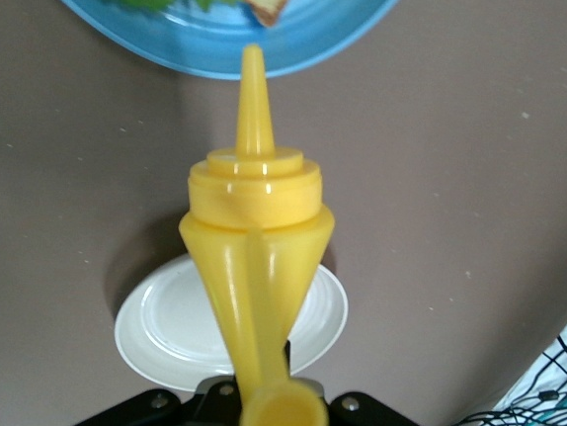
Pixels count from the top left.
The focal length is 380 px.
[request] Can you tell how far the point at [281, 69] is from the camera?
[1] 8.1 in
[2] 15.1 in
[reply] [1] 8.1 in
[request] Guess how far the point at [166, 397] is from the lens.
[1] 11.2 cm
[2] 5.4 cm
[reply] [1] 11.2 cm
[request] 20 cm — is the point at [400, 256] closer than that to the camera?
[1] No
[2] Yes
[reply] [1] No
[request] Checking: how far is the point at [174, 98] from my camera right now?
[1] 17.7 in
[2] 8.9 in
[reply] [2] 8.9 in
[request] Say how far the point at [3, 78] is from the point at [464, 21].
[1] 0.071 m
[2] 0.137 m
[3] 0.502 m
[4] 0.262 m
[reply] [4] 0.262 m
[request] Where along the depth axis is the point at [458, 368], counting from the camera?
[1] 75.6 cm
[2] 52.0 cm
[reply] [2] 52.0 cm
